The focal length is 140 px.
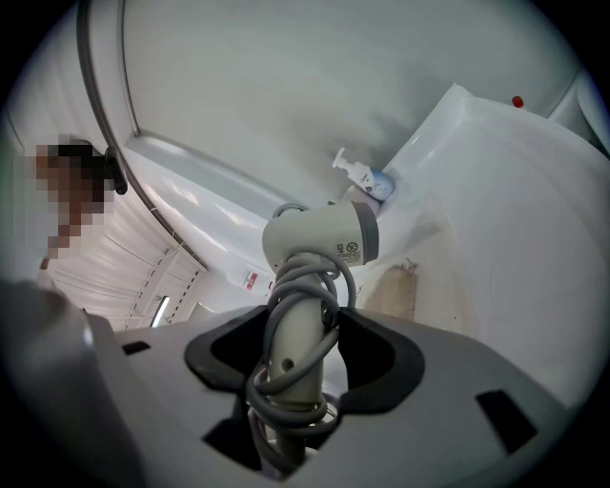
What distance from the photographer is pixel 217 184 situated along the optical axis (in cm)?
71.3

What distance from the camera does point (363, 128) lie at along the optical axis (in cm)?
37.4

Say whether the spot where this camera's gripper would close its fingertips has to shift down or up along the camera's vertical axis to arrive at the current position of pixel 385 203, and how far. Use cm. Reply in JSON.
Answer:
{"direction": "up", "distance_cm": 14.5}

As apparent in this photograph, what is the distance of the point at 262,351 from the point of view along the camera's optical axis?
0.078 meters

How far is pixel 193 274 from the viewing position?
3.551 meters

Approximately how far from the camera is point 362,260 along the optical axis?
4.95 inches

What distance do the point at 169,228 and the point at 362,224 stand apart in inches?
111.91

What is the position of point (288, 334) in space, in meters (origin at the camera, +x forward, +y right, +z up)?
(0.074, -0.008, -0.055)

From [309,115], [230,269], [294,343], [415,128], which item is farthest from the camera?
[230,269]

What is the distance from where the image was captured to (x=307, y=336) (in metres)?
0.072

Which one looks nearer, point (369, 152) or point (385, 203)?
point (385, 203)

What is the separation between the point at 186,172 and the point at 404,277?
113.1 cm

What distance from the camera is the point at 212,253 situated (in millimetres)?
2004

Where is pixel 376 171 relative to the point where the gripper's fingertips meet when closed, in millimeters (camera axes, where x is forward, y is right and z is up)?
(206, 190, 221)

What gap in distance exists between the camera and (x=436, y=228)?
27.1 cm

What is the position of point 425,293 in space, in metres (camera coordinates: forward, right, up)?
(0.247, 0.268, -0.118)

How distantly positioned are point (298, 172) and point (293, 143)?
0.132m

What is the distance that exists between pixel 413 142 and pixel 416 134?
2.1cm

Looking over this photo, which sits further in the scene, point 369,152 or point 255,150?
point 255,150

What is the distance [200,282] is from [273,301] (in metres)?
4.959

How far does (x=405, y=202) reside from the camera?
283 millimetres

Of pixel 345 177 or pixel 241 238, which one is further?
pixel 241 238

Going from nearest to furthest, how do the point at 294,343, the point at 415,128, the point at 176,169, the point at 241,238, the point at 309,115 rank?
1. the point at 294,343
2. the point at 415,128
3. the point at 309,115
4. the point at 176,169
5. the point at 241,238

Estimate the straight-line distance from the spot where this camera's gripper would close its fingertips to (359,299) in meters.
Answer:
0.345

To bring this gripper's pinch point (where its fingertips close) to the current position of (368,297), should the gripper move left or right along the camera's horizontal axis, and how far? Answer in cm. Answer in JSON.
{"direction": "right", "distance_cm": 18.2}

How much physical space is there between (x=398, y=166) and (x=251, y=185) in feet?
2.339

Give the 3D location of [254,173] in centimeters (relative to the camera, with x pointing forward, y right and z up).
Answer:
(69.9, -25.8, 34.4)
